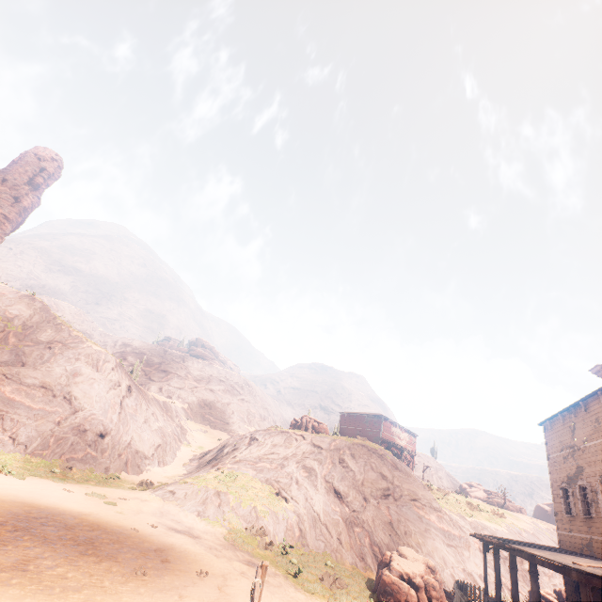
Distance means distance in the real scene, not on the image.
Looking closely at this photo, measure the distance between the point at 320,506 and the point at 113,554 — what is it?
1514 centimetres

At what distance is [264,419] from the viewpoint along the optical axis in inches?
2486

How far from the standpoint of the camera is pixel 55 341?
28.8 m

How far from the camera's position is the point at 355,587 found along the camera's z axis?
47.9 feet

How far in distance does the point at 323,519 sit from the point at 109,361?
81.8ft

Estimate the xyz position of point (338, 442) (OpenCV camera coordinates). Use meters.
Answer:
(3.63, 13.82, 29.38)

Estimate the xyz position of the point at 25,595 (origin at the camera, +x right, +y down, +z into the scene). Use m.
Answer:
(-6.28, 6.73, 6.87)

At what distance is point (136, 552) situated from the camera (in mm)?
11094

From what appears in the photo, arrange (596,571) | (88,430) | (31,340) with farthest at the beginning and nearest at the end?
(31,340), (88,430), (596,571)

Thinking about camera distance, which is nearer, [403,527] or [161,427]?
[403,527]

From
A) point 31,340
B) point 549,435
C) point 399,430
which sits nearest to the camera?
point 549,435

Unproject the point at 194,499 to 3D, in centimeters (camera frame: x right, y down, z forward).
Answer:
(-683, 1266, 1925)

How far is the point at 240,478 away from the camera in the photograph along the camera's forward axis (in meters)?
23.1

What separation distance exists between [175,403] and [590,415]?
169ft

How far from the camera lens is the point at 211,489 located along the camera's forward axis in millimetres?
20188

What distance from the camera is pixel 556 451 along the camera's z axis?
1861cm

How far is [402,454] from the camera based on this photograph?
42.3 meters

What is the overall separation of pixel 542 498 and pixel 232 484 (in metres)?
87.9

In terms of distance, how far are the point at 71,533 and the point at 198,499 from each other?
938cm

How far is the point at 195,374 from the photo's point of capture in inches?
2424

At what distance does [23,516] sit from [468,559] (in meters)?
28.2

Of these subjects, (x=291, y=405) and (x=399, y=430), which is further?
(x=291, y=405)

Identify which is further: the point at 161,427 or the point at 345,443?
the point at 161,427
